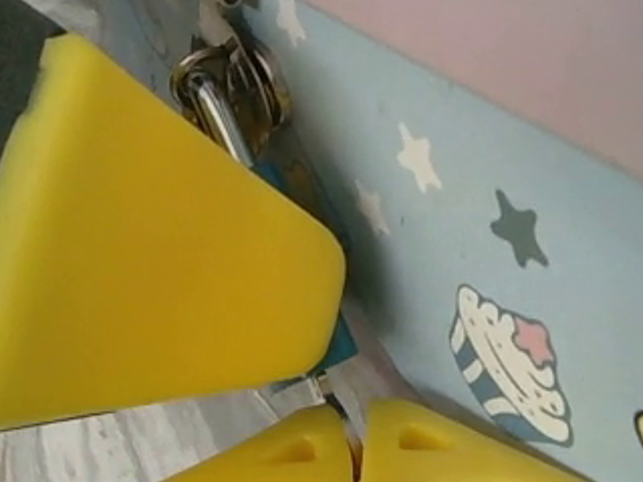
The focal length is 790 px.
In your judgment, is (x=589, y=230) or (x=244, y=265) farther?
(x=244, y=265)

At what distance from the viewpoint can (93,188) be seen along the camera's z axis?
6.6 centimetres

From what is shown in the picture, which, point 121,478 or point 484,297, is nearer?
point 484,297

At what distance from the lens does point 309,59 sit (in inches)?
3.27

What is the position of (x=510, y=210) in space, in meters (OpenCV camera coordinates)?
(0.016, -0.003, 0.066)

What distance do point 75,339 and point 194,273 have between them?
0.012m

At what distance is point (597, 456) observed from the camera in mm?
72

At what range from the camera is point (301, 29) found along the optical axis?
81 mm

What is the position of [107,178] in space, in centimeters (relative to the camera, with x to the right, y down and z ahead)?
(-1.8, -0.5, 6.7)

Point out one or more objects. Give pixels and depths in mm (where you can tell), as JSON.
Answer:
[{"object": "key", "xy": [339, 404]}, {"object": "tin", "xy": [605, 170], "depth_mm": 55}, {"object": "padlock", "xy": [337, 339]}]

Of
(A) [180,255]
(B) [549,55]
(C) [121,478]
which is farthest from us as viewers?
(C) [121,478]

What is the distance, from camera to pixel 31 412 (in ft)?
0.226

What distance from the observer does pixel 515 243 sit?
68 millimetres

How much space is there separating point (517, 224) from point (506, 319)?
0.038 feet

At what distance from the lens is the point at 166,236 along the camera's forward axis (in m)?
0.073

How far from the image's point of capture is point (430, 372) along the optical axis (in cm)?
9.2
